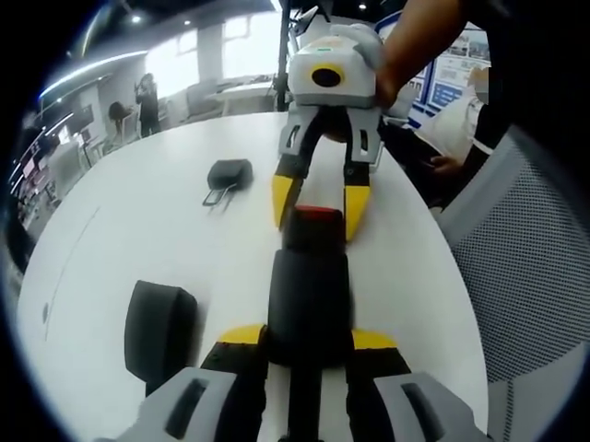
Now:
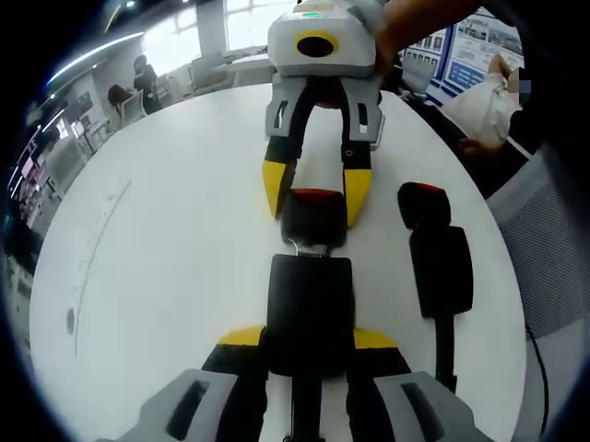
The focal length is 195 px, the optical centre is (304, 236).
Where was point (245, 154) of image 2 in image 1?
[174, 188]
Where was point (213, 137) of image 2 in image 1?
[161, 171]
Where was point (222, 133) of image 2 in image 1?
[168, 168]
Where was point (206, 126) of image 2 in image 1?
[161, 160]
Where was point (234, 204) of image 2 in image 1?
[148, 233]
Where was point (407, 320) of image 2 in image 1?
hidden
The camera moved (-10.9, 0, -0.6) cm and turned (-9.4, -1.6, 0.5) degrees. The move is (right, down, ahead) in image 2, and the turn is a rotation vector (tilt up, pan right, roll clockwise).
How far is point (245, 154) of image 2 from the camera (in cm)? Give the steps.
In image 1: (174, 188)
Lens distortion: too large to triangulate
Estimated depth ≈ 23.0 cm
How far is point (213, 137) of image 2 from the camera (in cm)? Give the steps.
In image 1: (161, 171)
Lens distortion: too large to triangulate
Estimated depth ≈ 26.3 cm
